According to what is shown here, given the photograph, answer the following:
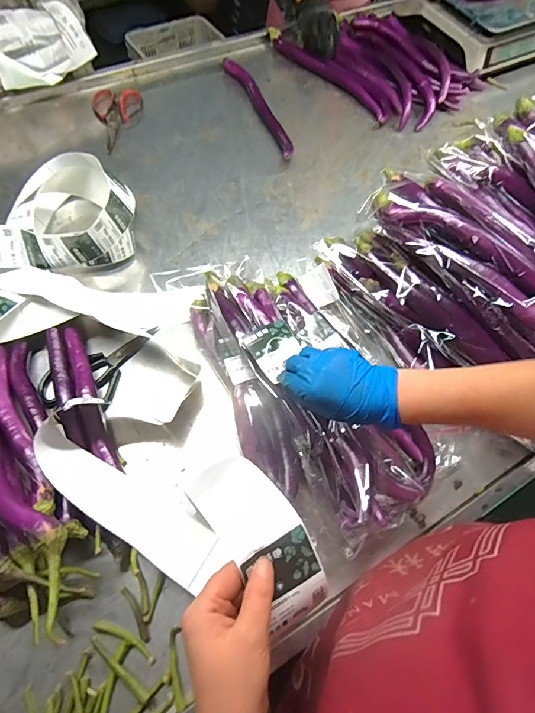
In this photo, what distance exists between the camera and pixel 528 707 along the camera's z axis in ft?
0.58

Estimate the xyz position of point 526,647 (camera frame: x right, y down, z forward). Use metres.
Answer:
(0.126, 0.141, 0.197)

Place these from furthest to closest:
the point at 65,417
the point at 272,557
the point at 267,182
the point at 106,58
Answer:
the point at 106,58
the point at 267,182
the point at 65,417
the point at 272,557

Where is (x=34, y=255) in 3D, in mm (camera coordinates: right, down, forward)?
(-349, -151, 607)

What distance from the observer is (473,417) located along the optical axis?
15.11 inches

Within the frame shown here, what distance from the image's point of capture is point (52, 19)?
769 mm

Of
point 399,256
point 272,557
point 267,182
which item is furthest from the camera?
point 267,182

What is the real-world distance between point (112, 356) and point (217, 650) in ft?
1.37

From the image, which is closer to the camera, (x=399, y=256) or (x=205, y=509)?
(x=205, y=509)

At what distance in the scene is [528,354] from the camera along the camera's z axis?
51.0 centimetres

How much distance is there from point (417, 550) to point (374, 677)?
173 mm

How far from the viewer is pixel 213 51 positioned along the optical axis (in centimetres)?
96.7

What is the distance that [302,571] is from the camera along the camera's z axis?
31.5 centimetres

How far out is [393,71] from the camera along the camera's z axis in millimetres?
909

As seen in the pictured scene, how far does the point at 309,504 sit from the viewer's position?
51.1cm

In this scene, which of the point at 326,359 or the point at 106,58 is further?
the point at 106,58

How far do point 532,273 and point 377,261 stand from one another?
0.19m

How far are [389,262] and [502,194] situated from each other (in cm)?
17.5

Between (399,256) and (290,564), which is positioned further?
(399,256)

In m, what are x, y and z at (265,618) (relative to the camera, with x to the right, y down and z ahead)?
(-0.001, 0.177, 0.275)

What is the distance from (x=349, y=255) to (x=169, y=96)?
2.039 feet

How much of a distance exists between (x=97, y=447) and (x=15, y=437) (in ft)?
0.30

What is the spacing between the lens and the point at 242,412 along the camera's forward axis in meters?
0.51
